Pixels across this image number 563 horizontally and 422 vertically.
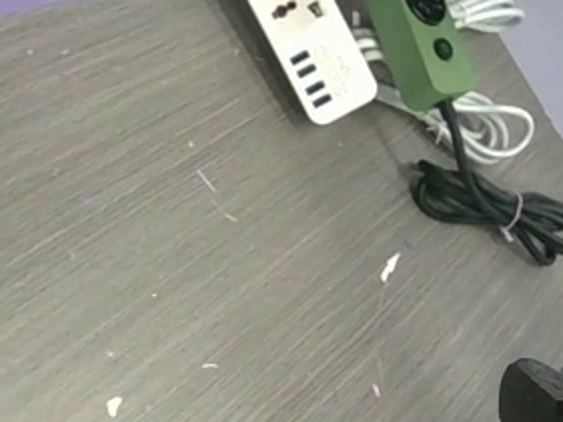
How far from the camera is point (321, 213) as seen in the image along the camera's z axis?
57.3 cm

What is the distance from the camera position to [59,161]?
1.538 feet

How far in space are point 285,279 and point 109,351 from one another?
132 mm

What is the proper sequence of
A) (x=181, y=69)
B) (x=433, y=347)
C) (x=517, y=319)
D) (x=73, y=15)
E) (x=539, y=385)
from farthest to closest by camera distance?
(x=517, y=319)
(x=433, y=347)
(x=181, y=69)
(x=73, y=15)
(x=539, y=385)

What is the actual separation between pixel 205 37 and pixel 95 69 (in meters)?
0.09

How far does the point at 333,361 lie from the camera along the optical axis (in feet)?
1.76

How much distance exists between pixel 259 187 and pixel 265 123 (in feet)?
0.16

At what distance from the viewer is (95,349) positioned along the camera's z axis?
442 mm

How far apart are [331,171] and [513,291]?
18.6 cm

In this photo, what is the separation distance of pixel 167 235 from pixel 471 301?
0.828 ft

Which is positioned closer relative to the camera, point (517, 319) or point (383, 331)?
point (383, 331)

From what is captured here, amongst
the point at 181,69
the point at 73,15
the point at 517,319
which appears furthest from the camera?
the point at 517,319

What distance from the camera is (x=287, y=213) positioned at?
21.86 inches

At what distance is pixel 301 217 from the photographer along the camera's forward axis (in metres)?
0.56

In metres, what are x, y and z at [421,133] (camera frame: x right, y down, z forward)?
(0.106, -0.058, 0.666)

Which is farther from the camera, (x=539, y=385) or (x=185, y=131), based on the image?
(x=185, y=131)

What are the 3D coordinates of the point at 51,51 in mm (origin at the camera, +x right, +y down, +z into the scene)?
(-130, -90, 490)

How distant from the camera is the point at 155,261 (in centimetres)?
48.3

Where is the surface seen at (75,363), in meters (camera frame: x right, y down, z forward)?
(-0.105, 0.078, 0.433)

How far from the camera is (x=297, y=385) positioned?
512 millimetres

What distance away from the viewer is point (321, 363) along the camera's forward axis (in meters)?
0.53

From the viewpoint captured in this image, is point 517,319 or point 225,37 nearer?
point 225,37
